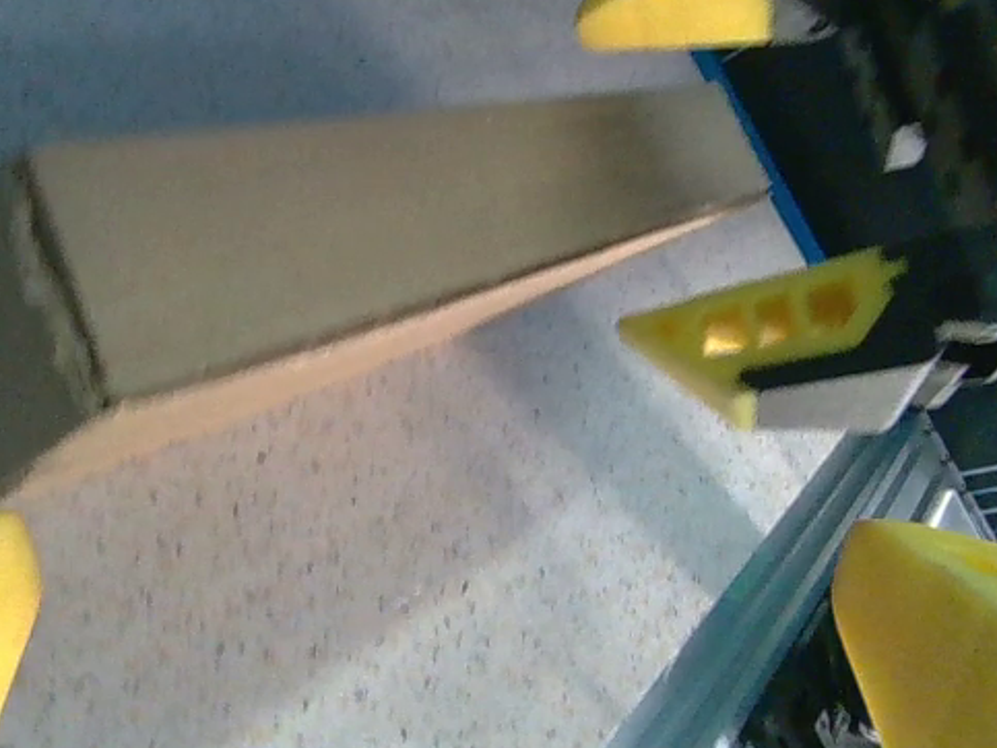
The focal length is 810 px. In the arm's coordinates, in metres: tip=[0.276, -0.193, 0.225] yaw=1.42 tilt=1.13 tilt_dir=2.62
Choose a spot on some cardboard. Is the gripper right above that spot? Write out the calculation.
Cardboard: at (135, 296)
Where the gripper would land: (1, 660)
Offset right in the image ≈ -0.026 m, after correcting for the viewing angle (in raw pixels, the point is right of the landing spot)
Offset up in the image ≈ 0.049 m
Image right, in the arm's axes = (cos(yaw), sin(yaw)) = (cos(1.42), sin(1.42)) = (0.150, 0.989)
Image up, in the arm's axes = (-sin(yaw), cos(yaw)) = (-0.989, 0.150)
Move = offset right × image right + offset up × image up = -0.026 × (0.150, 0.989) + 0.049 × (-0.989, 0.150) = (-0.052, -0.018) m
New position = tip + move = (0.276, -0.193) + (-0.052, -0.018) = (0.224, -0.211) m
Distance to move = √((-0.052)² + (-0.018)²) = 0.055 m
Lined up (within 0.02 m)? 0.055 ≥ 0.02, so no
